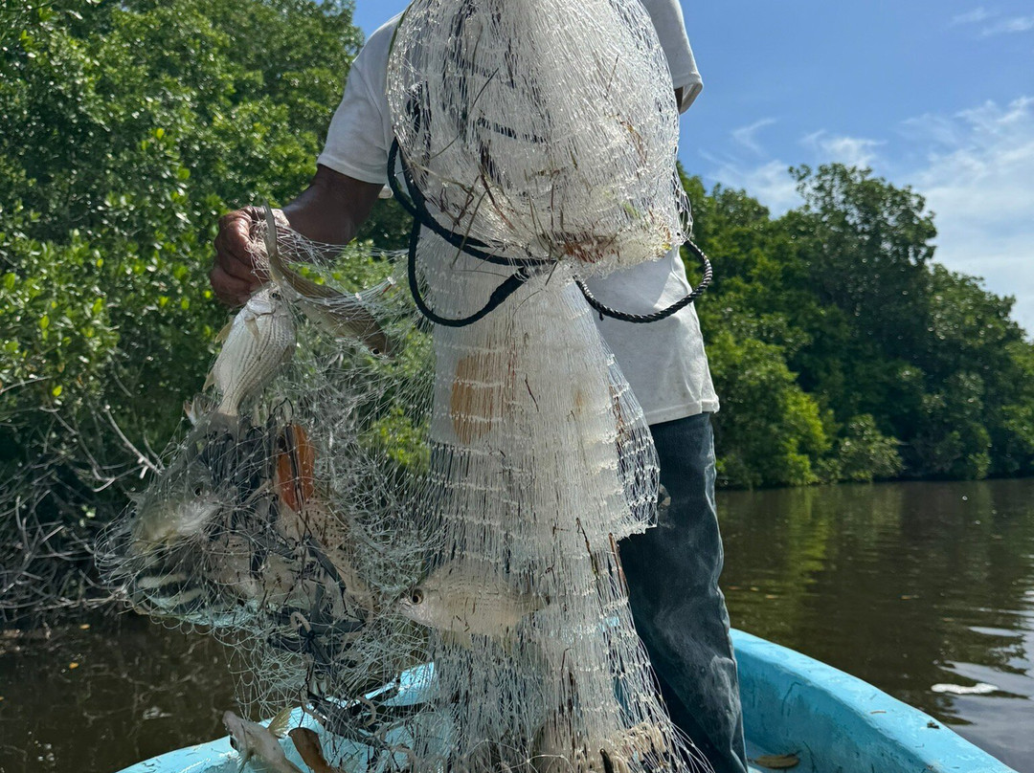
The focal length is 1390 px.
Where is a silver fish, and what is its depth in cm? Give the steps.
Location: (325, 299)
Opposite edges: (266, 248), (389, 353)
Apparent span = √((389 - 266)² + (353 - 248)²) = 162 px
Actual span ≈ 21.7 cm
Distance = focal length · actual span / apparent span = 1390 · 21.7 / 162 = 186.2 cm
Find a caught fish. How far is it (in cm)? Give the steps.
Location: (468, 601)
Opposite edges: (402, 597), (545, 605)
Apparent span = √((545 - 402)² + (605 - 597)²) = 143 px
Actual span ≈ 18.0 cm
Distance = focal length · actual span / apparent span = 1390 · 18.0 / 143 = 175.0 cm
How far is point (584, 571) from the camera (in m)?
1.733
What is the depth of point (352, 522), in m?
1.836
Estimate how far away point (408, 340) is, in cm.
187.7
